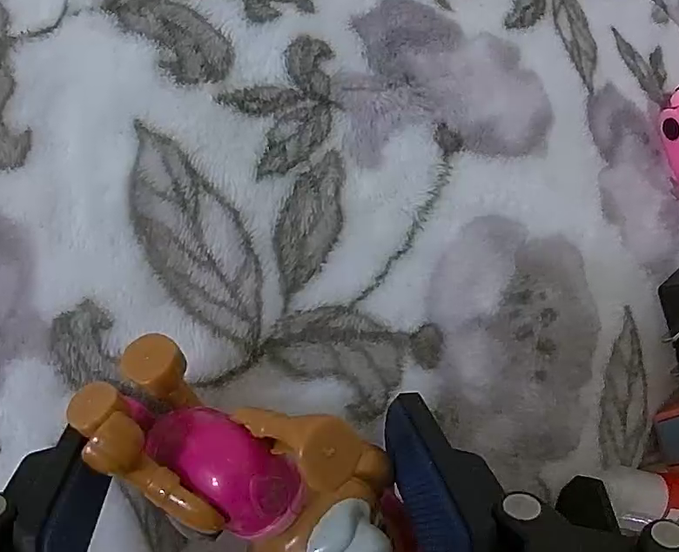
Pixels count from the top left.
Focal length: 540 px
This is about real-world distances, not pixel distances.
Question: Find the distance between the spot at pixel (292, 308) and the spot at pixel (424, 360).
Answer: Roughly 0.037 m.

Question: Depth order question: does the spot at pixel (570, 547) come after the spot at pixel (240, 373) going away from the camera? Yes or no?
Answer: No.

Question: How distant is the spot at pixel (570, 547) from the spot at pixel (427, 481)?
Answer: I'd say 0.030 m.

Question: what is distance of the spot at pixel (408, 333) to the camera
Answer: I'd say 0.135 m.

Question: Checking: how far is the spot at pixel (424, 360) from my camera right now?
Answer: Estimated at 0.136 m.

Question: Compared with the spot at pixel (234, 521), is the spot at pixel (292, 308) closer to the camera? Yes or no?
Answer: No.

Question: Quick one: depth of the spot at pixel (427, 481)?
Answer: 0.091 m from the camera.

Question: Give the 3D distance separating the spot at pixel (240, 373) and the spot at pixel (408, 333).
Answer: It's about 0.043 m.

